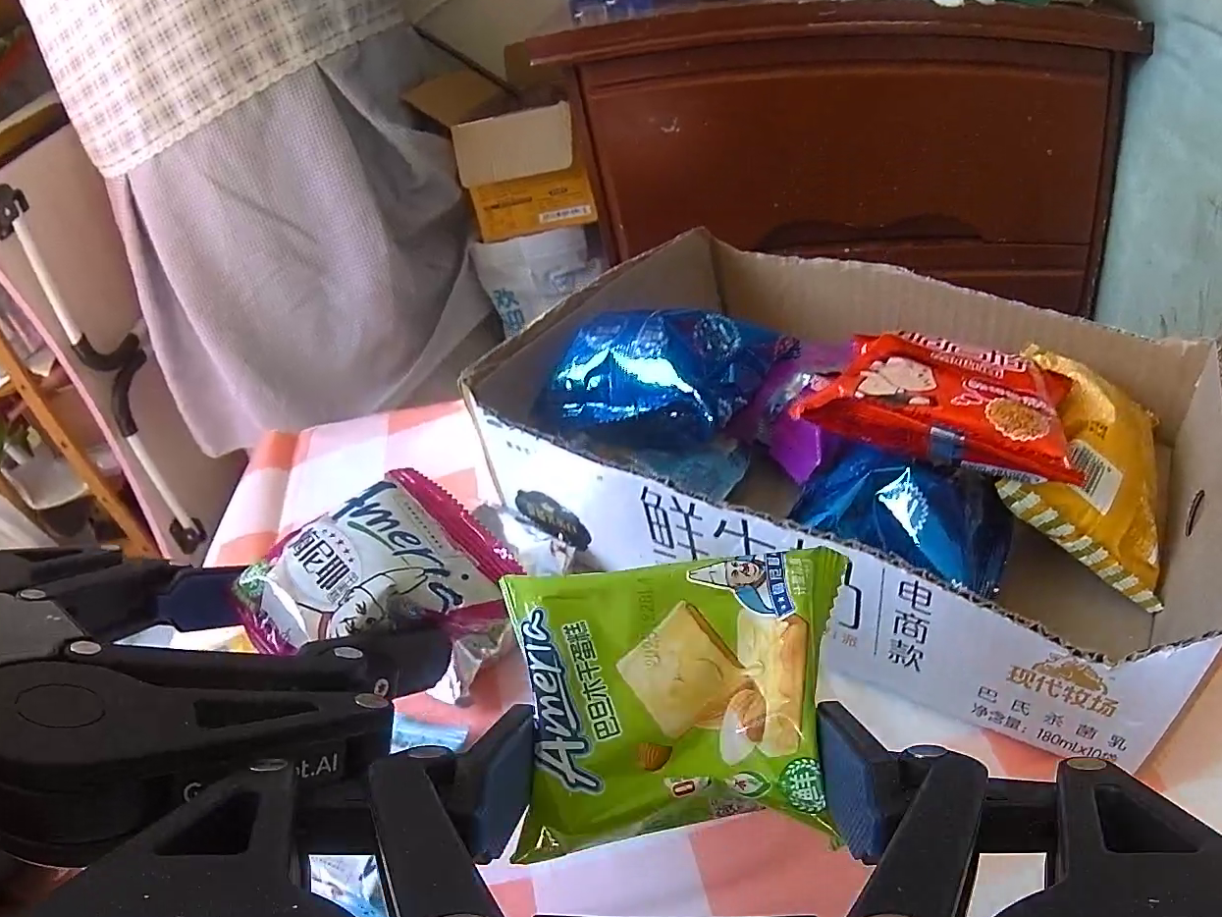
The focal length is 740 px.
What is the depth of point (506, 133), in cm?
60.6
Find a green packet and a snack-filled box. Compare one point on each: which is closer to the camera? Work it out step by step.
Green packet: at (677, 709), depth: about 13.2 cm
Snack-filled box: at (874, 640), depth: about 23.4 cm
Comparison: 13.2 < 23.4
Closer to the camera: green packet
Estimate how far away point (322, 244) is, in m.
0.595
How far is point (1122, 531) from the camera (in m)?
0.233
